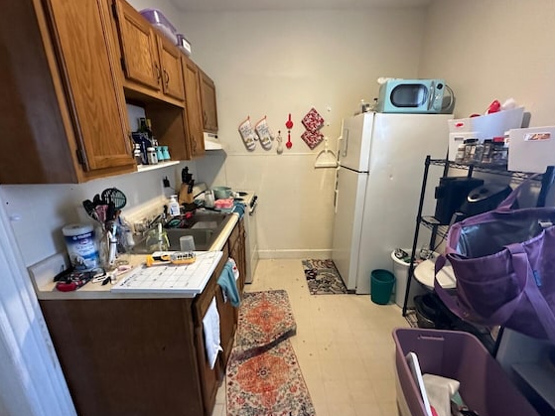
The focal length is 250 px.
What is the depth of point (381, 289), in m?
2.410
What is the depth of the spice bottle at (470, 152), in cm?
150.6
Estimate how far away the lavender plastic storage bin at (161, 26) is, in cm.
154.4
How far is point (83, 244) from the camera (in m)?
1.140
